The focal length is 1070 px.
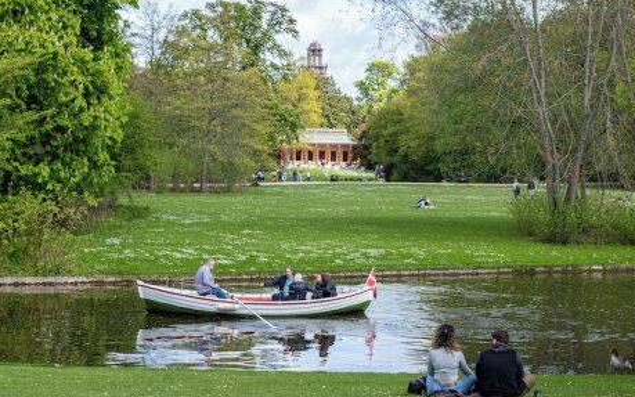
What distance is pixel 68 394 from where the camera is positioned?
49.2 feet

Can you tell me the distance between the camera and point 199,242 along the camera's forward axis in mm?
43352

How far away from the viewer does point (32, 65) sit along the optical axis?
37327mm

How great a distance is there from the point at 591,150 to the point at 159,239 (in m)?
18.9

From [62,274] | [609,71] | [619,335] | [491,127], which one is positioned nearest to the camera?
[619,335]

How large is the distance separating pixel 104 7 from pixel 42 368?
25.5 m

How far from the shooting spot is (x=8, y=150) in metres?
37.3

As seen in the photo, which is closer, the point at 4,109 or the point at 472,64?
the point at 4,109

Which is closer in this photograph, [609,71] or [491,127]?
[609,71]

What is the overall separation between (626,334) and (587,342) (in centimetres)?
189

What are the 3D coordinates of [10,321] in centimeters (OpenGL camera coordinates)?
(-762, -306, -2683)

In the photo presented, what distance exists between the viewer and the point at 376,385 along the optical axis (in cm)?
1703

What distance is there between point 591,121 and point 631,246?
19.6ft

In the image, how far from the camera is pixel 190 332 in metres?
26.3

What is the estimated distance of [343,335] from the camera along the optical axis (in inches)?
1034

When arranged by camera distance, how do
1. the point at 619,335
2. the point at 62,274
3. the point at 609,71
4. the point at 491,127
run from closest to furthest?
1. the point at 619,335
2. the point at 62,274
3. the point at 609,71
4. the point at 491,127

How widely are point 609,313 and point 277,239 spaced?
18423 millimetres

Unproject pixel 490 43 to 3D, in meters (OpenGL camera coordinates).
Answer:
(7.93, 7.10, -48.96)

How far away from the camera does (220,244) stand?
43167 mm

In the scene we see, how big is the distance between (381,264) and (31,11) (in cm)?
1540

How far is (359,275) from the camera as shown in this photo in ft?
124

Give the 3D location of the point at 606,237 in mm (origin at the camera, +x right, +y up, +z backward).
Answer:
(12661, -1696, -46531)

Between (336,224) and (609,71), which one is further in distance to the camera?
(336,224)
